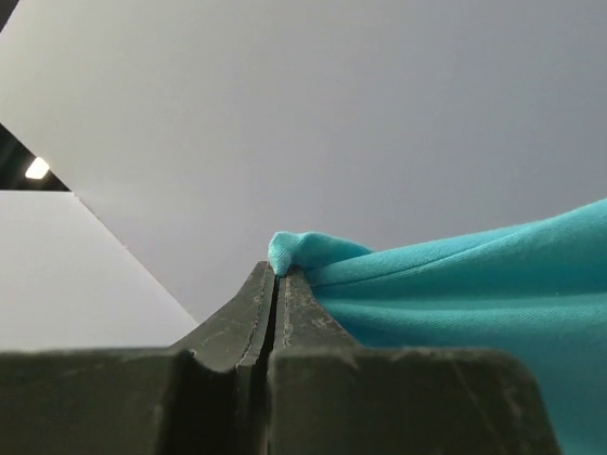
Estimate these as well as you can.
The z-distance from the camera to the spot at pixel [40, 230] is 55.5 centimetres.
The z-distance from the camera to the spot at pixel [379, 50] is 53.5 centimetres.
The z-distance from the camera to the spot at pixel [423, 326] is 15.5 centimetres.
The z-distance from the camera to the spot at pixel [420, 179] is 55.6 centimetres.
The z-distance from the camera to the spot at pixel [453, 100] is 53.2 centimetres.
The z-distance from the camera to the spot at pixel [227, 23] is 55.2 centimetres.
